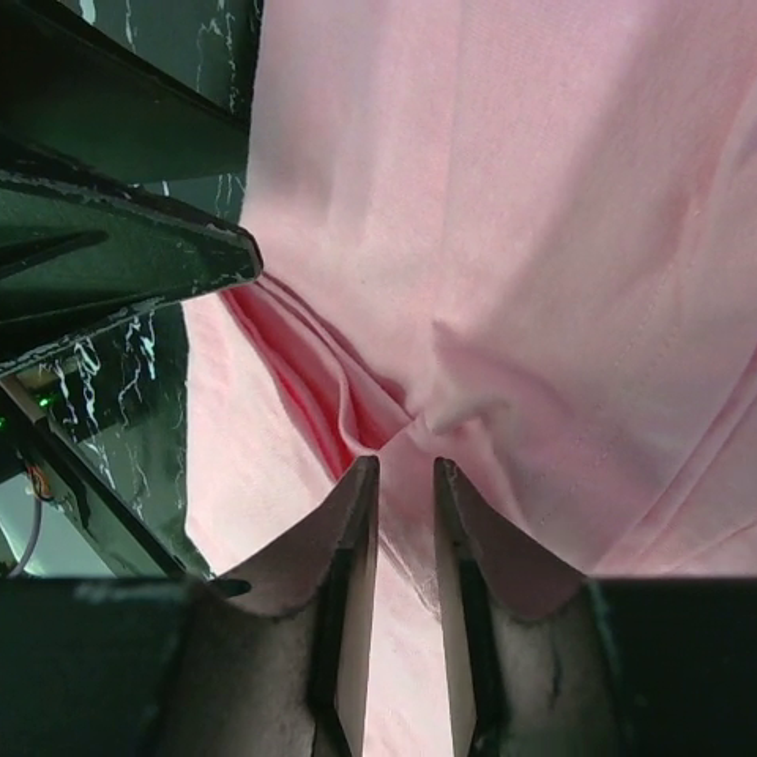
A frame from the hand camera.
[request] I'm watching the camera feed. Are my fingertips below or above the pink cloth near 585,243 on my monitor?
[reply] below
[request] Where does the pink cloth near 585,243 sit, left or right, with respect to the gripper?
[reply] right
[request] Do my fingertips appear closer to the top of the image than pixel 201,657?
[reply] yes
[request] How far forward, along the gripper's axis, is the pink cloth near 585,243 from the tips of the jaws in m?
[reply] 0.016 m
